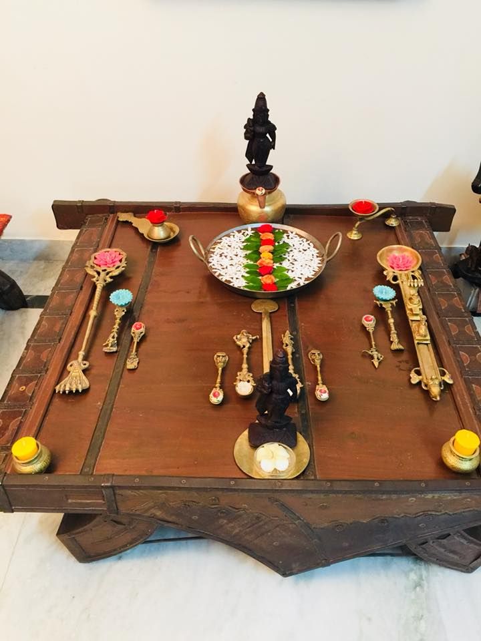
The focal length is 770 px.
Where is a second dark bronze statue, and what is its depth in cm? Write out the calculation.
Location: (274, 405)
Endpoints: (270, 442), (281, 349)
Apparent size = √((281 - 270)² + (442 - 349)²) = 94 px
Real size ≈ 19.8 cm
Depth = focal length × real size / apparent size = 770 × 19.8 / 94 = 162.2 cm
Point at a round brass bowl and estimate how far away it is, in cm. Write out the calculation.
Location: (286, 228)
Endpoints: (198, 258), (333, 257)
Apparent size = √((333 - 198)² + (258 - 257)²) = 135 px
Real size ≈ 36.5 cm
Depth = focal length × real size / apparent size = 770 × 36.5 / 135 = 208.2 cm
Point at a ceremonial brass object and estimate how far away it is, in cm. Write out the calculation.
Location: (416, 320)
Endpoints: (395, 245), (437, 400)
Apparent size = √((437 - 395)² + (400 - 245)²) = 161 px
Real size ≈ 39.6 cm
Depth = focal length × real size / apparent size = 770 × 39.6 / 161 = 189.4 cm
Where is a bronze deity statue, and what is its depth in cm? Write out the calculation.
Location: (259, 146)
Endpoints: (259, 186), (261, 91)
Apparent size = √((261 - 259)² + (186 - 91)²) = 95 px
Real size ≈ 25.4 cm
Depth = focal length × real size / apparent size = 770 × 25.4 / 95 = 205.9 cm
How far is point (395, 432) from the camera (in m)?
1.71
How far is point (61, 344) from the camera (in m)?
1.89
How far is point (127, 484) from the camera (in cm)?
162.2
